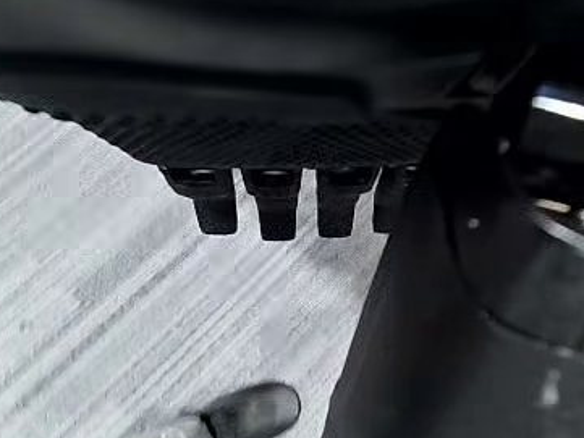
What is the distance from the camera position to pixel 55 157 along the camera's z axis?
67.6 cm

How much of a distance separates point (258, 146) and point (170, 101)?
2.4 cm

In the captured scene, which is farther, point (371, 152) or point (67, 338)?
point (67, 338)

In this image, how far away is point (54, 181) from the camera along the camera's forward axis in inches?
26.09

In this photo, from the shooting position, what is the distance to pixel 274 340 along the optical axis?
0.594 metres

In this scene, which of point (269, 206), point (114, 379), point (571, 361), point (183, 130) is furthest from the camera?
point (114, 379)

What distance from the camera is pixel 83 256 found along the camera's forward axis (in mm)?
626

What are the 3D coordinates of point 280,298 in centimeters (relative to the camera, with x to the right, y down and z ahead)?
(-1.3, 10.2, 61.5)

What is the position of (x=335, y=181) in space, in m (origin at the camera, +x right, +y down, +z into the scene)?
(0.012, -0.009, 0.132)

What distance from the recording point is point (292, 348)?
59.1 cm

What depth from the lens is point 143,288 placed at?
0.613 m

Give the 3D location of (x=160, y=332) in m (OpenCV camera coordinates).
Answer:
(-0.160, 0.140, 0.593)

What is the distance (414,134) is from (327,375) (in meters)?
0.548

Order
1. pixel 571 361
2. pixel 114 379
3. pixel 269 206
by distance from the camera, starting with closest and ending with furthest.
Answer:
pixel 571 361 → pixel 269 206 → pixel 114 379

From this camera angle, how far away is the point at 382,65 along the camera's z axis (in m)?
0.054

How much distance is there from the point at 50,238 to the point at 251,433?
1.155 feet

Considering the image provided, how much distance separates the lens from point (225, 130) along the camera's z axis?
3.13 inches

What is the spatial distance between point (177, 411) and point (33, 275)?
0.810 feet

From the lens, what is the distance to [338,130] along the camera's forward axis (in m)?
0.076

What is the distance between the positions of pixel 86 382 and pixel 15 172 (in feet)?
0.960

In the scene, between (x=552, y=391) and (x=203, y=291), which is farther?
(x=203, y=291)

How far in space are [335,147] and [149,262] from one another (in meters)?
0.578

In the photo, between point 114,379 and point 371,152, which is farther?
point 114,379
